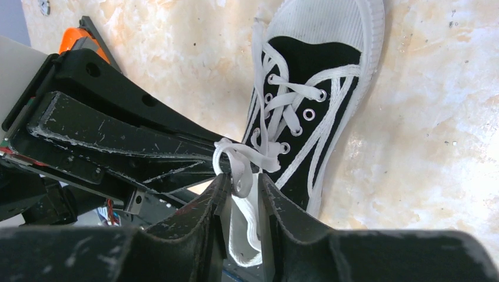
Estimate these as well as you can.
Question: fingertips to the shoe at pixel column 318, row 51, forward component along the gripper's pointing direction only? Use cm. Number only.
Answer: 8

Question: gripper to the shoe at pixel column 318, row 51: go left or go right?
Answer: right

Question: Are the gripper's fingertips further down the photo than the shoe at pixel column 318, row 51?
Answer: yes

